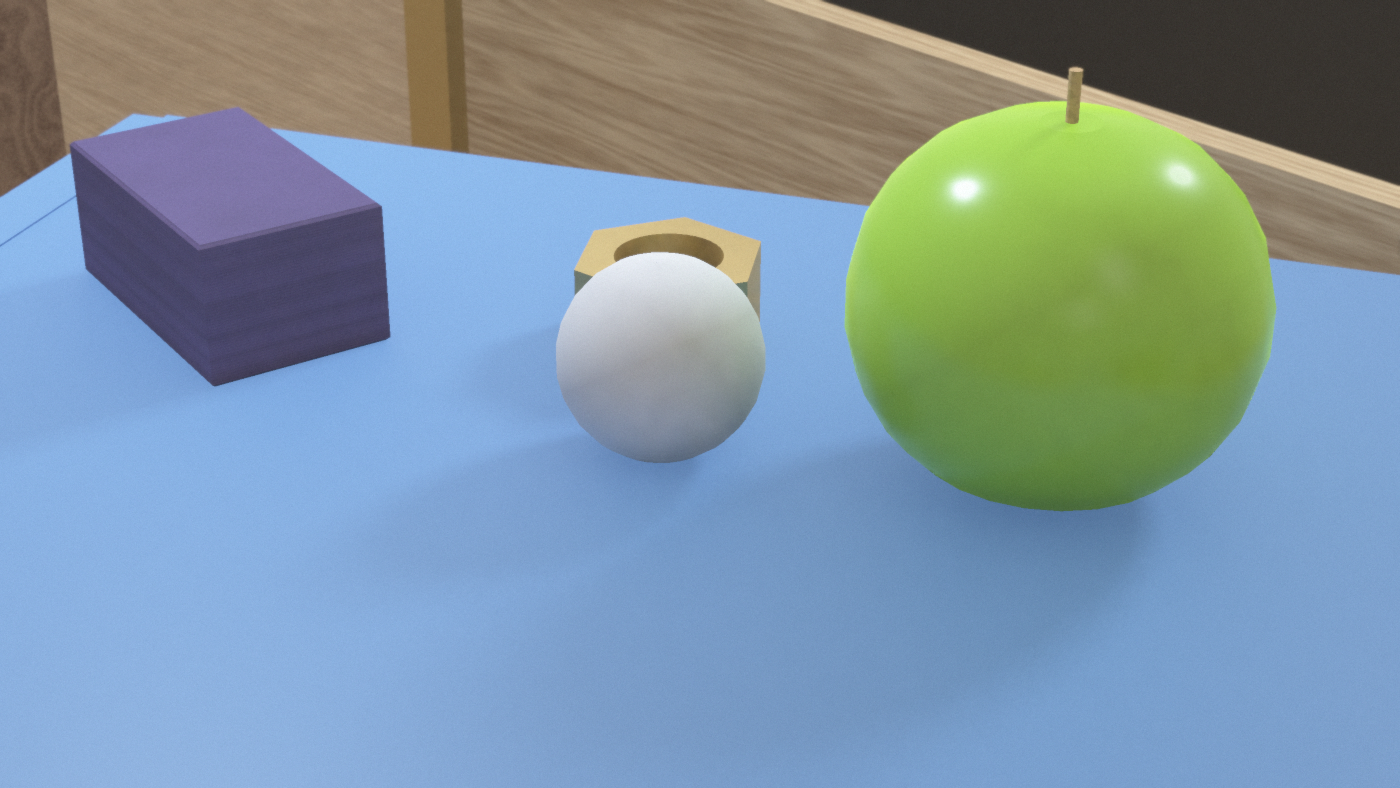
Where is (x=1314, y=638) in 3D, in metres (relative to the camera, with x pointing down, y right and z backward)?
(0.044, 0.110, -0.418)

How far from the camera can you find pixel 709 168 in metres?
1.22

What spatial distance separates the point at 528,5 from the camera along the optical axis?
1296 mm

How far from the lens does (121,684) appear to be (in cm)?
40.4

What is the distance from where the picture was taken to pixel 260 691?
40.2 cm

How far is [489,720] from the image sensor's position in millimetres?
395

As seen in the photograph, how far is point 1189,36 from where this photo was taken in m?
1.59

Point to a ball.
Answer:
(660,357)

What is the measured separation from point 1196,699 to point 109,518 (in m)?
0.21

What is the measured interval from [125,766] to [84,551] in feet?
0.24

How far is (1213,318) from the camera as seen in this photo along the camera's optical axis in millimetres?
419

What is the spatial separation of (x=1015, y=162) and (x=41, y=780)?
0.660 feet

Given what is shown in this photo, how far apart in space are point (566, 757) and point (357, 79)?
446.9cm

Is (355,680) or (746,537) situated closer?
(355,680)

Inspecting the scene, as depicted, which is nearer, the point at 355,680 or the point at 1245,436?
the point at 355,680

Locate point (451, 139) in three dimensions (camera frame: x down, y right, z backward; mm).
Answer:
(-271, -265, -2478)

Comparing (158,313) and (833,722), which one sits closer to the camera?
(833,722)

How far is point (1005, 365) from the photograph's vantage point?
41.7 cm
